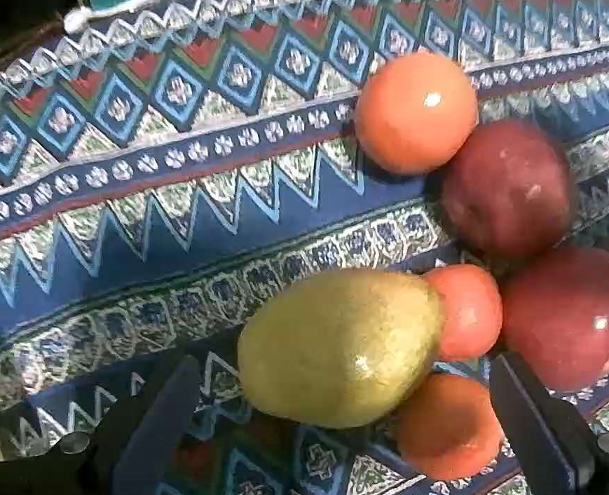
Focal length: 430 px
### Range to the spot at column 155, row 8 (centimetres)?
about 22.9 cm

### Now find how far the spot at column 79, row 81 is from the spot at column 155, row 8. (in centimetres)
about 6.6 cm

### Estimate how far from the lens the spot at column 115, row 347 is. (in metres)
about 0.172 m

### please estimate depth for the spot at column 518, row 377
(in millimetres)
about 93 mm

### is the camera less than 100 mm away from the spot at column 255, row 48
no

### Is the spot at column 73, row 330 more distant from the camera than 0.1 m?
yes

